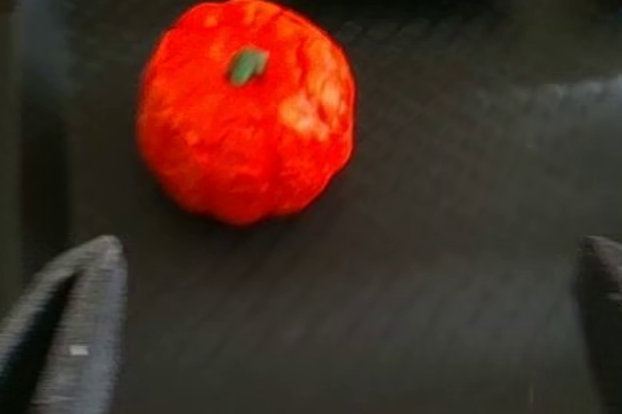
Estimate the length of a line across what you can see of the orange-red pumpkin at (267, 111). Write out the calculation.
True span ≈ 7.6 cm
Endpoints: (138, 107), (355, 115)
Span in pixels = √((355 − 138)² + (115 − 107)²) = 217 px
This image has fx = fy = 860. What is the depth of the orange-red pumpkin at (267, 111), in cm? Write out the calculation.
Depth = focal length × true span / span in pixels = 860 × 7.6 / 217 = 30.1 cm
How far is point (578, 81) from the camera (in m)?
0.36
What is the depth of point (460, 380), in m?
0.30
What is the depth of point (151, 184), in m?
0.34
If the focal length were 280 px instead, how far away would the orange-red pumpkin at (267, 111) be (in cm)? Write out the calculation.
Depth = focal length × true span / span in pixels = 280 × 7.6 / 217 = 9.8 cm
